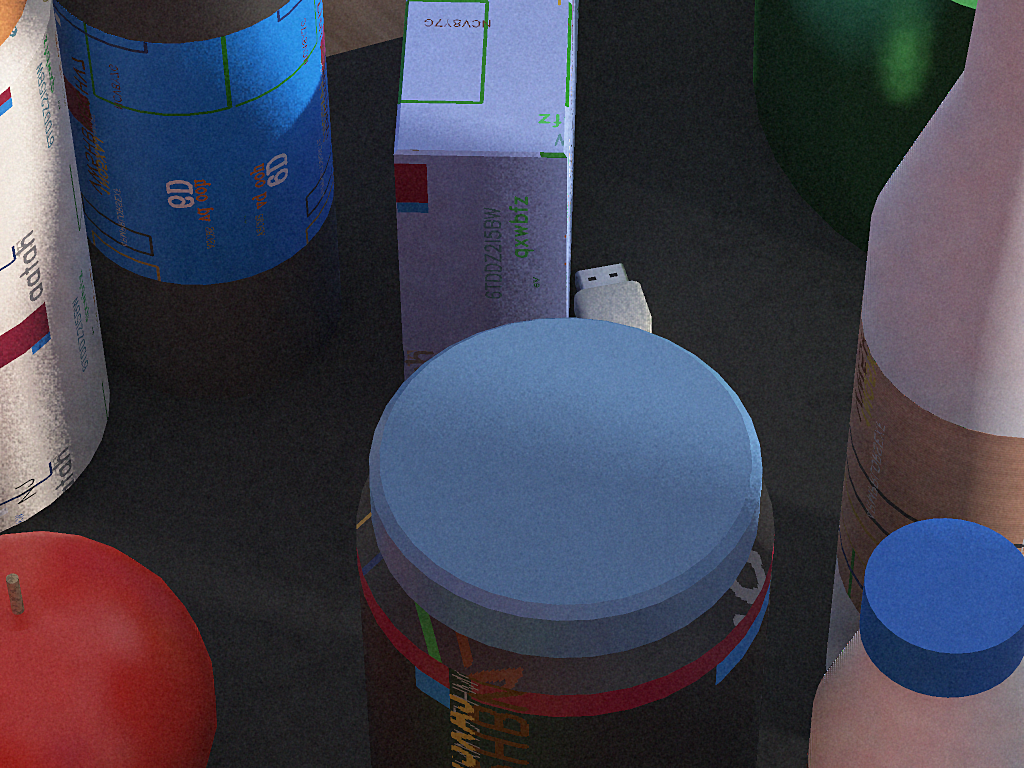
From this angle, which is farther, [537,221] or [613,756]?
[537,221]

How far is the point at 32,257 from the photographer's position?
73.2cm

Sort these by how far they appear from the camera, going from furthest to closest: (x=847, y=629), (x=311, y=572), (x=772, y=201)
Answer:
(x=772, y=201) → (x=311, y=572) → (x=847, y=629)

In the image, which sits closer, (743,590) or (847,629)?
(743,590)

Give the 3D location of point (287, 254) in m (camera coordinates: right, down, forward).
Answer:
(-0.051, -0.030, 0.788)

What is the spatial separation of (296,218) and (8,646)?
14.3 centimetres

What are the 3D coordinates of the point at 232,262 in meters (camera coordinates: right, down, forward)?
(-0.063, -0.027, 0.780)

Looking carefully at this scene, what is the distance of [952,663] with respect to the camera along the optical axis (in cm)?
59.9

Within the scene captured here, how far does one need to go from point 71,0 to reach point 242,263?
81 mm

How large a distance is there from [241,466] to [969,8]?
0.646 ft

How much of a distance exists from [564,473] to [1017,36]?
11.3 cm

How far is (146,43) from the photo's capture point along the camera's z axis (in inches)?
28.67

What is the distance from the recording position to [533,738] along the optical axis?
63.0 centimetres

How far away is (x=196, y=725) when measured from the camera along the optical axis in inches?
27.58

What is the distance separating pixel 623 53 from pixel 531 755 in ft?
0.984

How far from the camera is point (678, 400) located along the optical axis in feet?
2.093

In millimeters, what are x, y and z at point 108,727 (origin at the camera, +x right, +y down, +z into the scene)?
(-80, 68, 683)

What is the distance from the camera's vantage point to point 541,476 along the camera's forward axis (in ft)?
2.055

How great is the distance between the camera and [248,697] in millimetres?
758

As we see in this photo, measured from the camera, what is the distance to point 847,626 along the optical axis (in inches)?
28.80

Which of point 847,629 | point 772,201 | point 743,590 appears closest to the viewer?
point 743,590

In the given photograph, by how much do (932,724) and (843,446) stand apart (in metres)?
0.196
